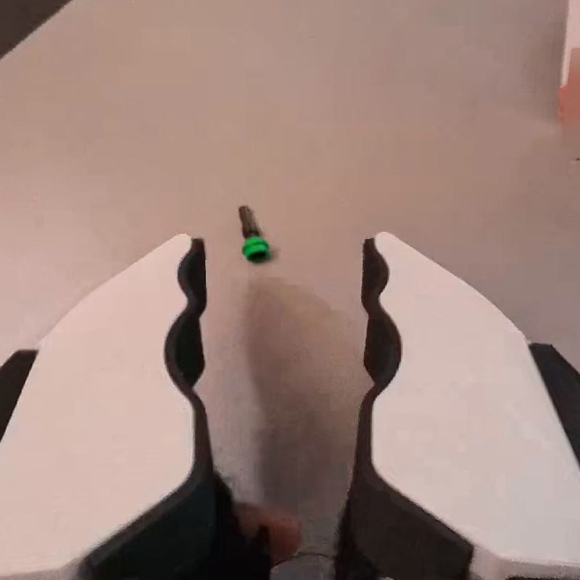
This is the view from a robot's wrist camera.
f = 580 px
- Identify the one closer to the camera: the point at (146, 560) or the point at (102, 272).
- The point at (146, 560).
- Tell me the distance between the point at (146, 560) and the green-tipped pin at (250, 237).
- Approximately 107 millimetres.
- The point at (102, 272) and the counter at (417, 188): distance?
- Approximately 95 millimetres.
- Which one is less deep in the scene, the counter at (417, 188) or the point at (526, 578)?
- The point at (526, 578).
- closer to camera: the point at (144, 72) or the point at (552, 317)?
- The point at (552, 317).
